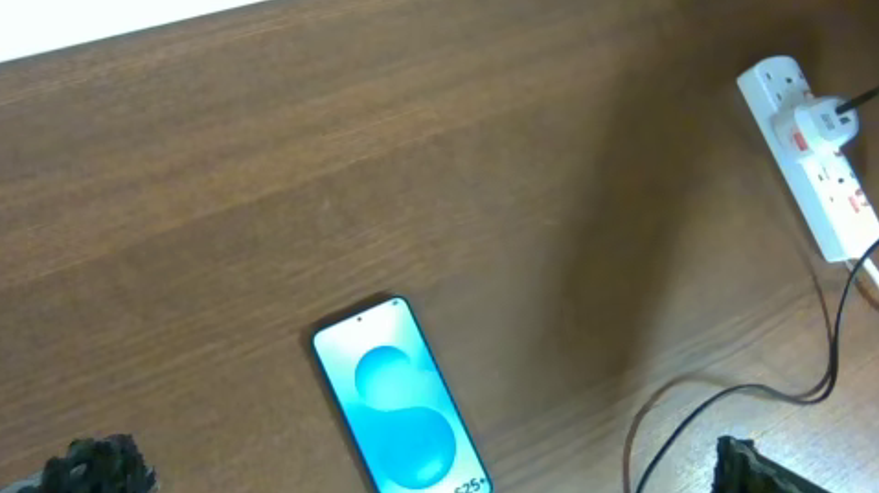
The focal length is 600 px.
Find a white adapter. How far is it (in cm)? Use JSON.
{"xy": [804, 129], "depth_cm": 53.1}
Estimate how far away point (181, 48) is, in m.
0.436
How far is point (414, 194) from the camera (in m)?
0.465
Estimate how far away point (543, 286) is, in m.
0.481
